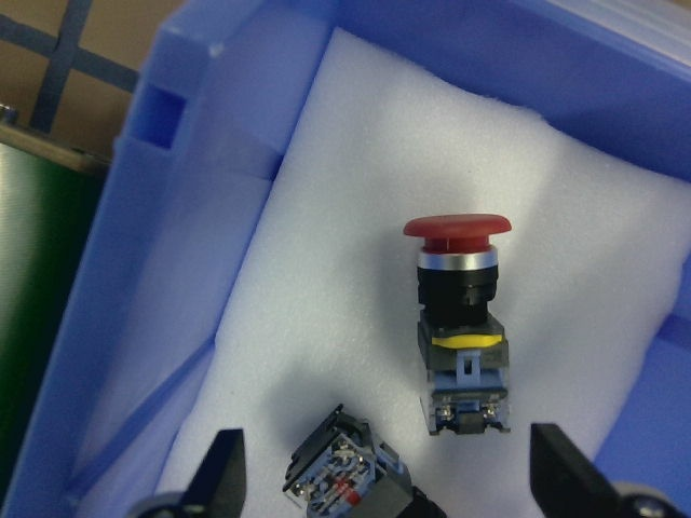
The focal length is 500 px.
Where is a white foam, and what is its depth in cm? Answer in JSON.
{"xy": [394, 146], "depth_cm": 20.6}
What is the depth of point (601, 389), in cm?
21.8
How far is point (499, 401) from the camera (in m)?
0.18
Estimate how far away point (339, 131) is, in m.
0.20
